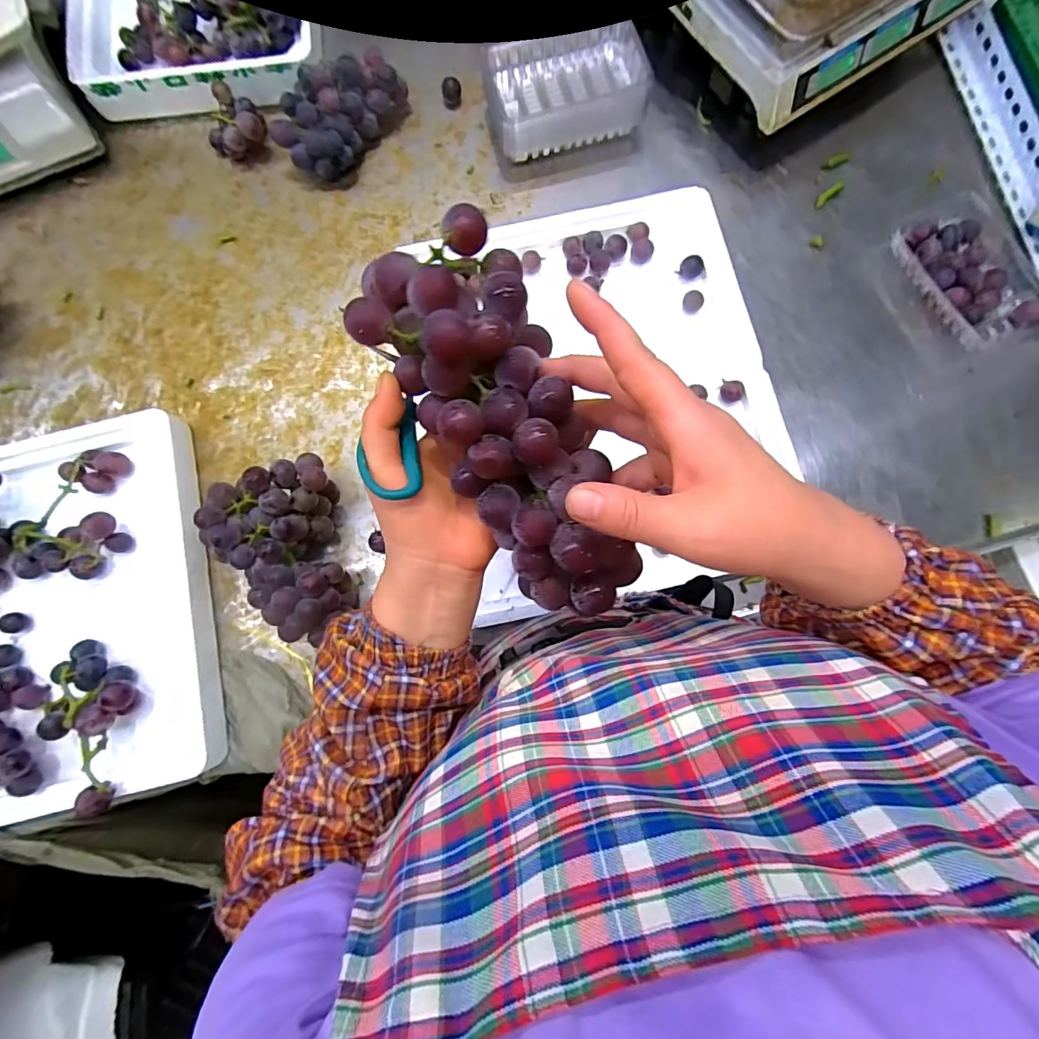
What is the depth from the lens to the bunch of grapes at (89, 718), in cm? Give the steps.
Edges: (119, 664), (75, 818)
Physical size across the line of sight: about 15.8 cm
Size in the image = sqrt((119 - 75)^2 + (818 - 664)^2) = 160 px
Focal length: about 470 px
Depth = focal length * physical size / size in the image = 470 * 15.8 / 160 = 46.4 cm
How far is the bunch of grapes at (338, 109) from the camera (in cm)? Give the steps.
Edges: (392, 66), (293, 165)
Physical size across the line of sight: about 17.1 cm
Size in the image = sqrt((392 - 293)^2 + (165 - 66)^2) = 140 px
Depth = focal length * physical size / size in the image = 470 * 17.1 / 140 = 57.4 cm
